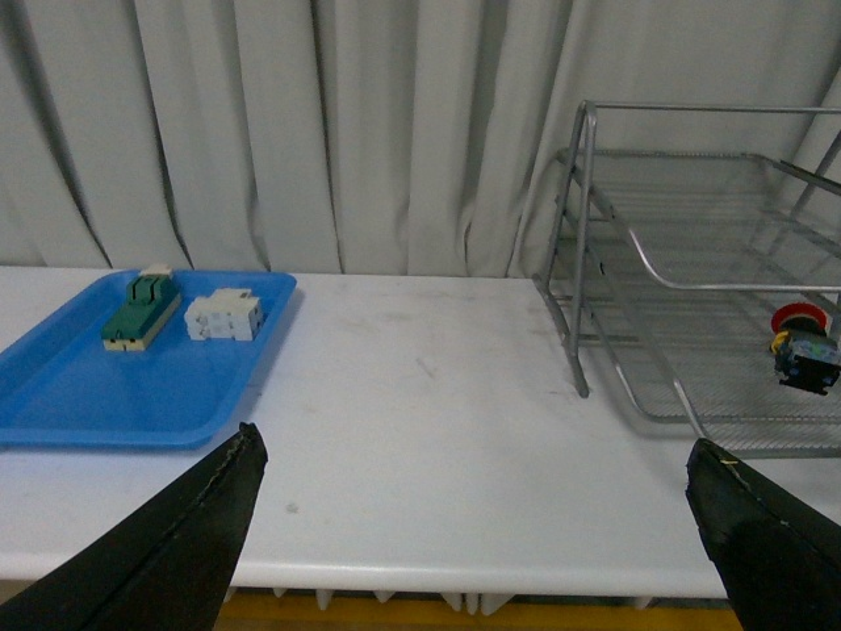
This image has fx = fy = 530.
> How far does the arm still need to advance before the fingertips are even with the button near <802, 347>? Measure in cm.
25.3
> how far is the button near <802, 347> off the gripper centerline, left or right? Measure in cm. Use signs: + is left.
-28.1
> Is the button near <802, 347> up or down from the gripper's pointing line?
down
